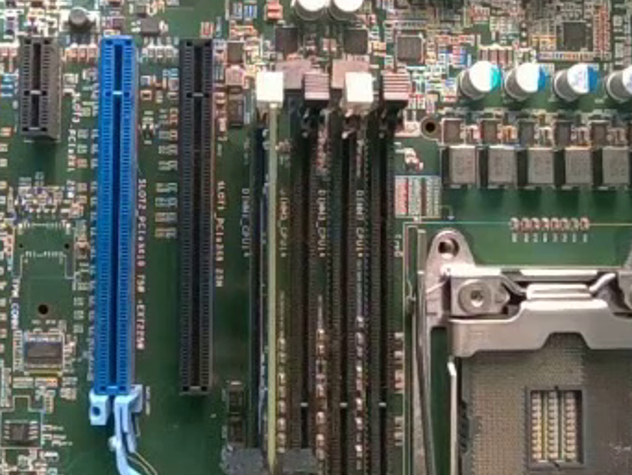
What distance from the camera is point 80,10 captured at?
0.184 m

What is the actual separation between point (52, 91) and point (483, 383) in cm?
13.6

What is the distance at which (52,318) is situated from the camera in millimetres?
188

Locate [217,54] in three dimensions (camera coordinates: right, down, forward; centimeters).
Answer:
(-2.7, -5.0, 19.4)

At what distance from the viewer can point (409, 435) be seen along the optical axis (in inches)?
7.90

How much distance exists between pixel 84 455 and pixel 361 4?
142mm

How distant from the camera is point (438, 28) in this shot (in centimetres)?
20.2

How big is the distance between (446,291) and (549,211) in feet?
0.120

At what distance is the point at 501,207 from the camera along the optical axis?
0.673 feet

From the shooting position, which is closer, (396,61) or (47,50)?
(47,50)

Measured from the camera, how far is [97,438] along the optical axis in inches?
7.47

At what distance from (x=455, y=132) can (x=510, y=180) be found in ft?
0.064

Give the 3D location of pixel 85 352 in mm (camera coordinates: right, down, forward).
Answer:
(-61, 30, 189)

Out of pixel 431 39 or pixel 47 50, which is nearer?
pixel 47 50

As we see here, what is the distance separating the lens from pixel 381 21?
0.657ft

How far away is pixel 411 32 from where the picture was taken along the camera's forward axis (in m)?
0.201

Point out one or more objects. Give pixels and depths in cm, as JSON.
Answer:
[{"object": "processor socket", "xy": [562, 422], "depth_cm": 20.6}]
